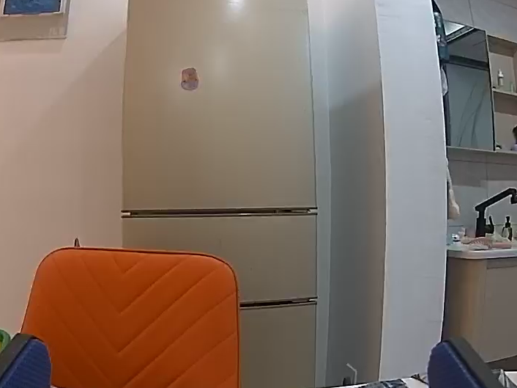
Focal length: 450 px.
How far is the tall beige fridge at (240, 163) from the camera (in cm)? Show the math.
Real span ≈ 51.7 cm
Edge pixels: (124, 163), (314, 163)
Apparent span = 314 − 124 = 190 px
Depth = focal length × real span ÷ apparent span = 450 × 51.7 ÷ 190 = 122.4 cm
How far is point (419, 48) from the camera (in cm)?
138.4
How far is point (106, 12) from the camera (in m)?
1.64
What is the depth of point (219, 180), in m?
1.19
